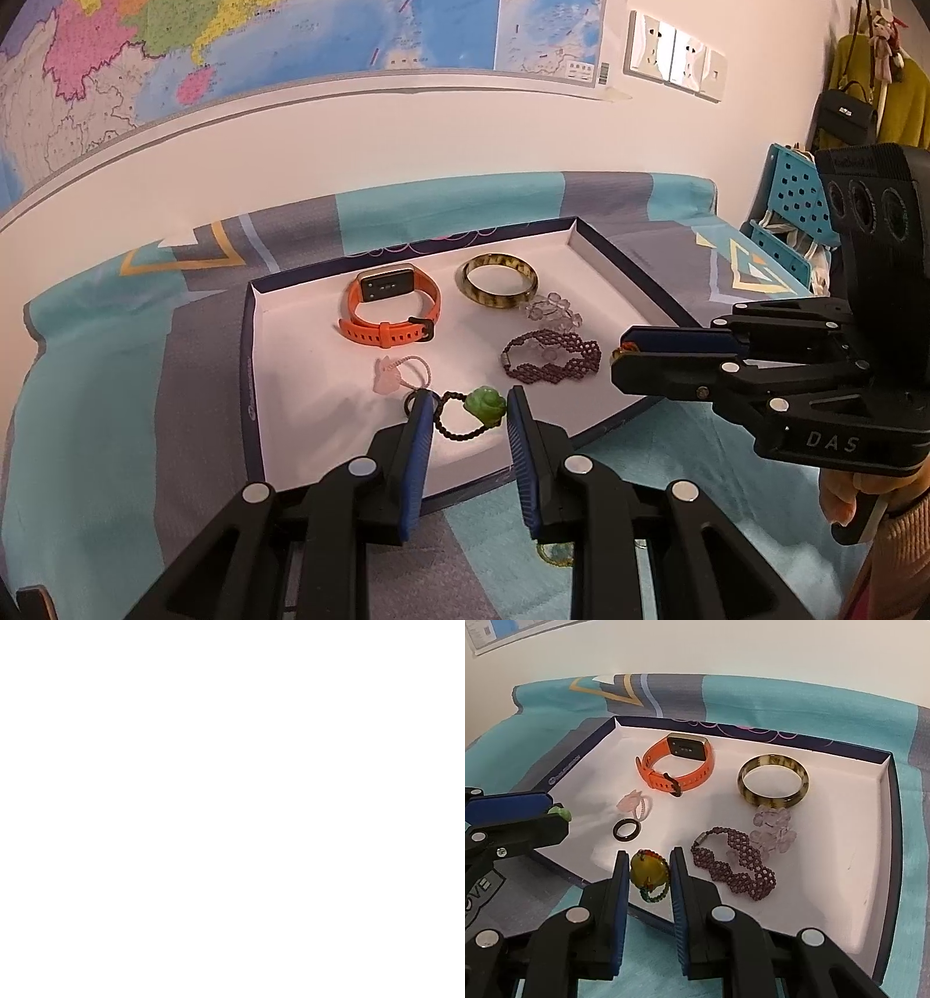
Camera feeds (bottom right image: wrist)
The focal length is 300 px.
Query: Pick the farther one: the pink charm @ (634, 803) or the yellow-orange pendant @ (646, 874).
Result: The pink charm
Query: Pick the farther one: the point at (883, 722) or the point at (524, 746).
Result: The point at (524, 746)
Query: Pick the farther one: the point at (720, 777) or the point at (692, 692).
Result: The point at (692, 692)
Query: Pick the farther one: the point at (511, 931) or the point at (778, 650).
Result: The point at (778, 650)
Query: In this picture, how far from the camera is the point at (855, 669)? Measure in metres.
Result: 0.255 m
